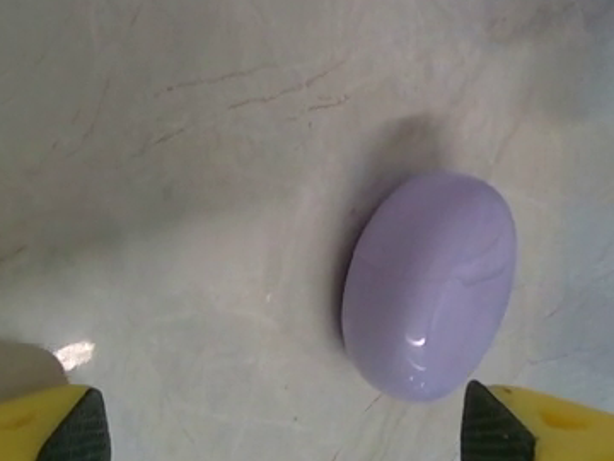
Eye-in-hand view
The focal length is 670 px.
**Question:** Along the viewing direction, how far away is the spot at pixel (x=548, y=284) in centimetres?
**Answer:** about 24.1 centimeters

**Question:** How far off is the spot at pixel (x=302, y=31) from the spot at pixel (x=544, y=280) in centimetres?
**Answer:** about 15.9 centimeters

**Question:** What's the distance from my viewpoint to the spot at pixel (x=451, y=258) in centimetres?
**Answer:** about 13.1 centimeters

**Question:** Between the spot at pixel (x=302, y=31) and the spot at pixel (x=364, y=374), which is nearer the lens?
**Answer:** the spot at pixel (x=302, y=31)

